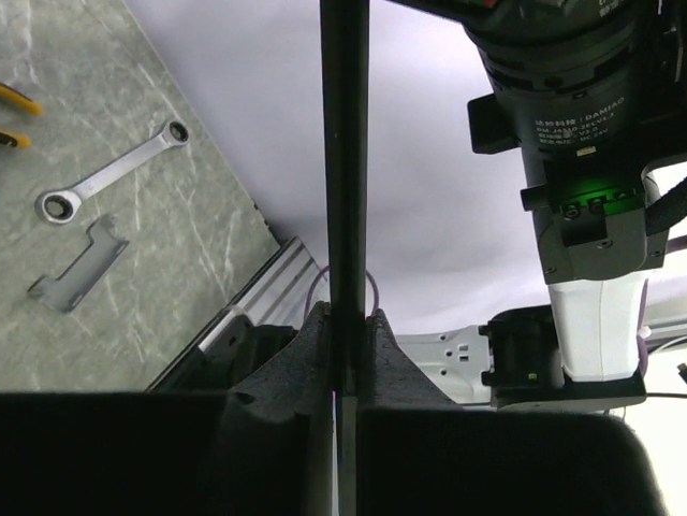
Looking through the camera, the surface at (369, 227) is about 0.716 meters away.
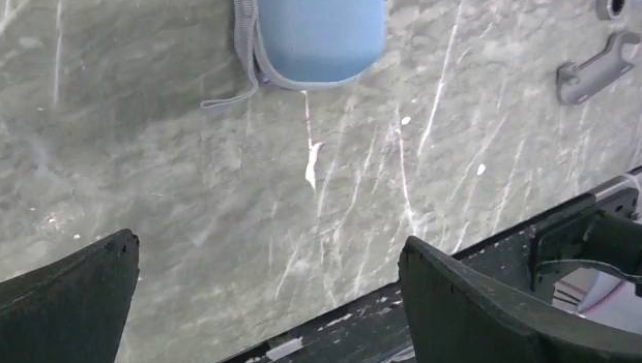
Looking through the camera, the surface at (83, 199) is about 0.226 meters away.
